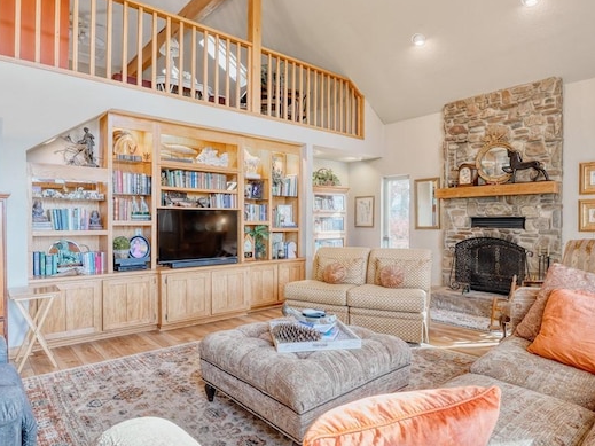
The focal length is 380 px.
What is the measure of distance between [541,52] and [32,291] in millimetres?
6042

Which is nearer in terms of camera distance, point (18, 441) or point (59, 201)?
point (18, 441)

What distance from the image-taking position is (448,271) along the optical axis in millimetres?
5854

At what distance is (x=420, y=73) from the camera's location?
5.61 meters

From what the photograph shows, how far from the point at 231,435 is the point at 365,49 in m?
5.25

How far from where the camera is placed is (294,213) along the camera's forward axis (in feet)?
19.0

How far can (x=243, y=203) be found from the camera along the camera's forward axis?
16.5 ft

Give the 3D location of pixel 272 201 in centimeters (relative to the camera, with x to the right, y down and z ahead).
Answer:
(-37, -32, 557)

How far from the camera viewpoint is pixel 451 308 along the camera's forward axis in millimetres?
5299

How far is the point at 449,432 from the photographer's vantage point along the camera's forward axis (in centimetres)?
77

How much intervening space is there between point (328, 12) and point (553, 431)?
17.5 ft

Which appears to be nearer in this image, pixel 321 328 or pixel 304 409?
pixel 304 409

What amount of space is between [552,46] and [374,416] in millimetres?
5371

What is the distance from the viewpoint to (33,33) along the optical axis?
12.0 feet

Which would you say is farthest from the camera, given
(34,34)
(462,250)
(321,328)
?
(462,250)

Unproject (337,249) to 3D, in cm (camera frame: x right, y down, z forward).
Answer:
(49, 32, 465)

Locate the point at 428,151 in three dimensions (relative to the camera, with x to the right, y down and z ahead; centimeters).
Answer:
(210, -114, 620)

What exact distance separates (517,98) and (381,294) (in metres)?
3.43

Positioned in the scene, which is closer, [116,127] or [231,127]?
[116,127]

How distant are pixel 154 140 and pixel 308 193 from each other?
2323 mm

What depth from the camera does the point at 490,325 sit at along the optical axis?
429 centimetres

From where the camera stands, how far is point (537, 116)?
503cm

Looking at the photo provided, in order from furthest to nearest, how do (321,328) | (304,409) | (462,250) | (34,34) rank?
(462,250) → (34,34) → (321,328) → (304,409)
